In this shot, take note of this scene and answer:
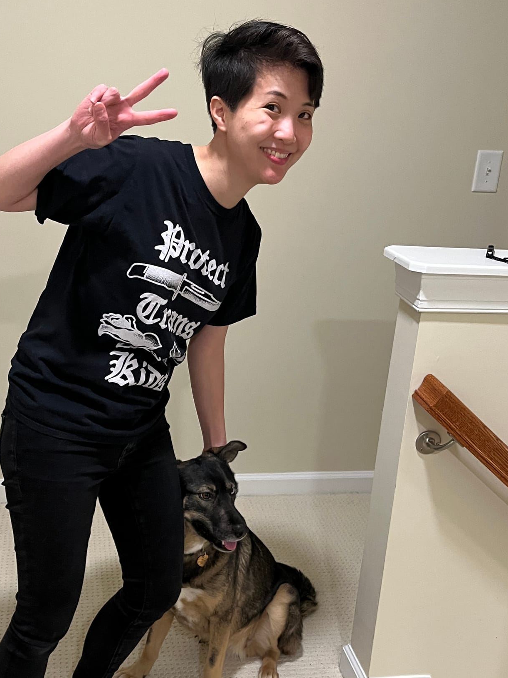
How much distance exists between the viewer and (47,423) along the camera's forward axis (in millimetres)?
1303

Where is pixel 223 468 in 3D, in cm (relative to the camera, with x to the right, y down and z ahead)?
(-7, 27, 165)

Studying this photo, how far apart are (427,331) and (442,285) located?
10 centimetres

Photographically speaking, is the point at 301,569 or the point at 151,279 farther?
the point at 301,569

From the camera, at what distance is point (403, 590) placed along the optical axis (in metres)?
1.83

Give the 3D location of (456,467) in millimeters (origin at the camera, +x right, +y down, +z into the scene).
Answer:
(445, 284, 1771)

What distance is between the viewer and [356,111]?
2582 millimetres

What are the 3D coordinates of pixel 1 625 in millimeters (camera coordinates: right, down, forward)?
(-667, 756, 2032)

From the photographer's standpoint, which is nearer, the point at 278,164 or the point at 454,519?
the point at 278,164

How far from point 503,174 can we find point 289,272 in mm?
782

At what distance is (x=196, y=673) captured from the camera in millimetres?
1949

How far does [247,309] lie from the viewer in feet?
5.22

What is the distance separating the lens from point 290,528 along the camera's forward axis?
268 centimetres

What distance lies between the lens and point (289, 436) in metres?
2.86

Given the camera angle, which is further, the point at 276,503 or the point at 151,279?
the point at 276,503

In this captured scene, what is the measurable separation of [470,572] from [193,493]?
69cm

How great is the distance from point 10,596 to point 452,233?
1831 mm

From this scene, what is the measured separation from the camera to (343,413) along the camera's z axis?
9.47 ft

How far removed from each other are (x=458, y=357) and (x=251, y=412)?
119 cm

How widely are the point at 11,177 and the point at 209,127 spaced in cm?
141

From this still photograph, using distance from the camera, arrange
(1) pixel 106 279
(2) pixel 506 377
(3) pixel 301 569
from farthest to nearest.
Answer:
(3) pixel 301 569 → (2) pixel 506 377 → (1) pixel 106 279

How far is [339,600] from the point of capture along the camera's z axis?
231cm

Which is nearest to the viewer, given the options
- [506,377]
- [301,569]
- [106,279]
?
[106,279]
